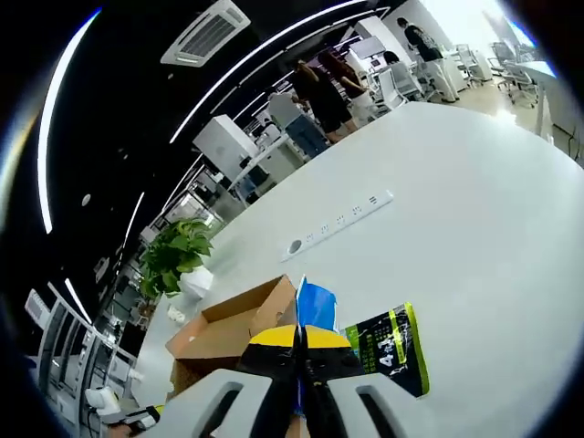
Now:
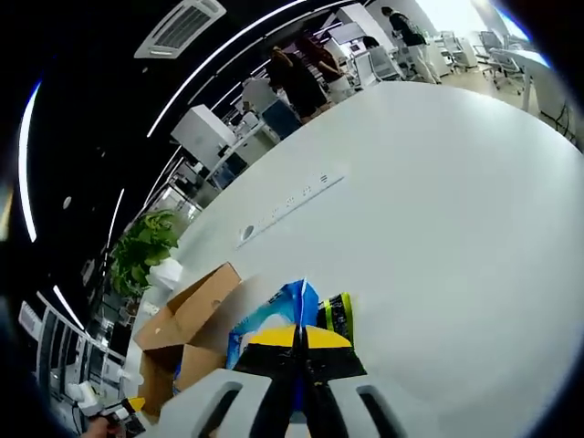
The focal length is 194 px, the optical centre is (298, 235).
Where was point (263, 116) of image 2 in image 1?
[286, 129]
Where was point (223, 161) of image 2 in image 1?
[245, 172]
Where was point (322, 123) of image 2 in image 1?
[357, 143]
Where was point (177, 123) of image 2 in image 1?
[199, 131]
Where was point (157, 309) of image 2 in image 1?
[183, 316]
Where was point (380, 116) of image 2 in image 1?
[416, 141]
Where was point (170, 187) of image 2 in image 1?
[189, 194]
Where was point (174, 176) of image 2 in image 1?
[194, 184]
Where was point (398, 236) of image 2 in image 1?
[445, 255]
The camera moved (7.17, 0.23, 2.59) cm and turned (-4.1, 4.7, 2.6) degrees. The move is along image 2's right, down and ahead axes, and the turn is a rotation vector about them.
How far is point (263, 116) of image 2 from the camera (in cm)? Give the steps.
In image 1: (286, 129)
Lens distortion: too large to triangulate
Estimated depth: about 228.6 cm
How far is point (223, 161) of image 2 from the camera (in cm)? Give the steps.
In image 1: (245, 172)
Lens distortion: too large to triangulate
Estimated depth: about 306.7 cm
